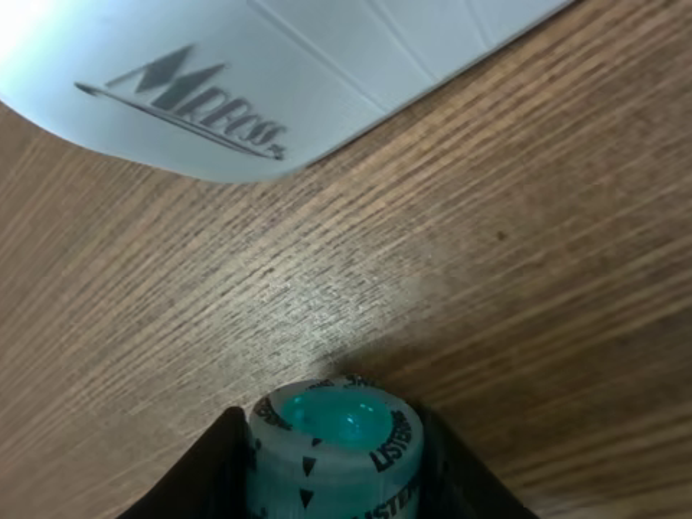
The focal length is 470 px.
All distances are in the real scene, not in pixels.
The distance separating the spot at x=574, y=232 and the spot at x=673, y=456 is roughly 4.2 cm.
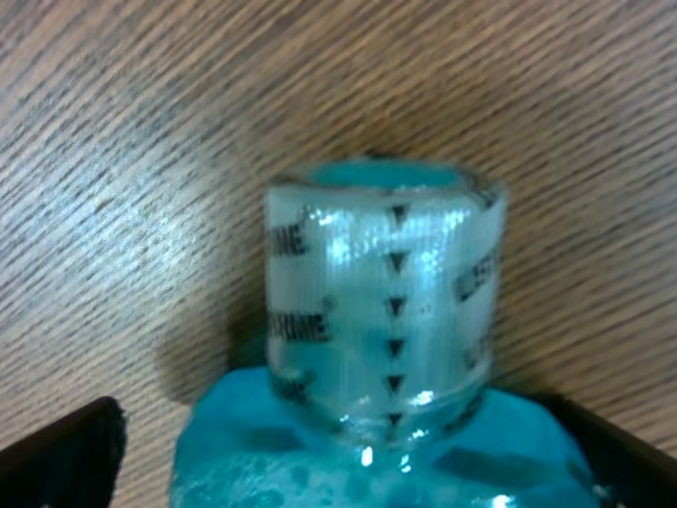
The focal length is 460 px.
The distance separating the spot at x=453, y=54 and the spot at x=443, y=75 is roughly 0.4 cm.
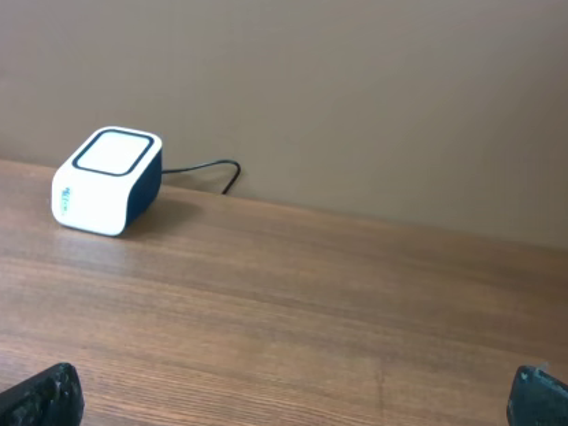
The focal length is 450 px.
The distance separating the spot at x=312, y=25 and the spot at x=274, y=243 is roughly 27.1 cm.
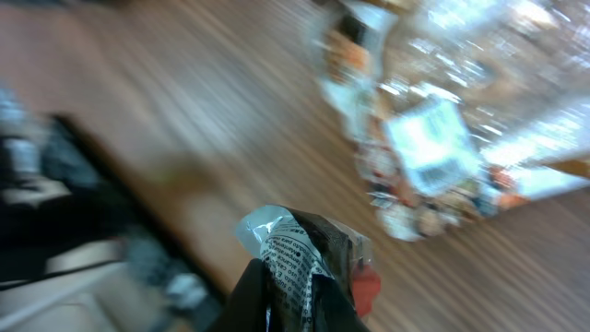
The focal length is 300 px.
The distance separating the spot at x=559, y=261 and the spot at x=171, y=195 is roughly 33.3 cm.
